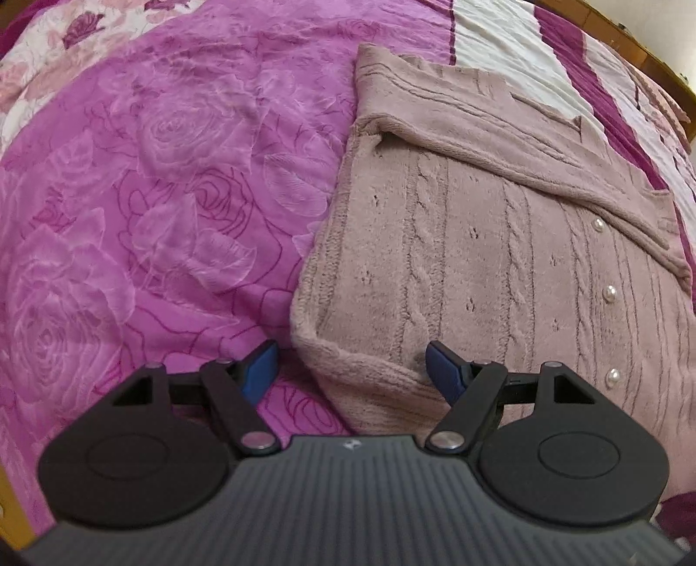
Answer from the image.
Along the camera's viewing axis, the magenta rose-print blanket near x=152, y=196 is 6.8 inches out.
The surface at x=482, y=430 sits 2.6 inches from the camera.
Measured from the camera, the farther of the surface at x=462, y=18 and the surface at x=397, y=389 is the surface at x=462, y=18.
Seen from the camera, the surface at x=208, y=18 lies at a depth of 12.6 inches.
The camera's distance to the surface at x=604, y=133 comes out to 15.4 inches.
